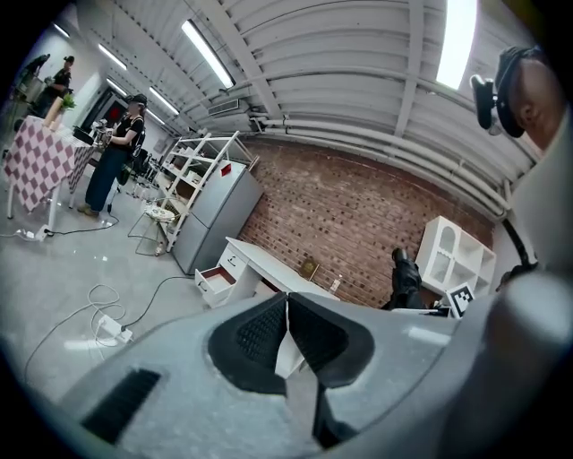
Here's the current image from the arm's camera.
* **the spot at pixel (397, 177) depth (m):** 1.38
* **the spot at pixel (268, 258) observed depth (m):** 1.45
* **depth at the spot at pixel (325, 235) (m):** 1.52
